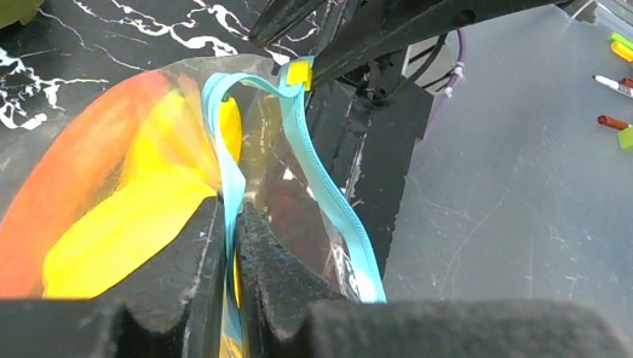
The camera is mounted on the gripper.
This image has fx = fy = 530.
The estimated depth of the point at 571,240 from the camera is 61.8 centimeters.
The point at 162,48 sits deeper in the scene than the point at 257,39, by 22.1 centimeters.
The range from the camera to the point at 312,109 is 51.2 centimeters.
A straight line from the point at 312,109 to the point at 571,240 would be 32.6 centimeters long.
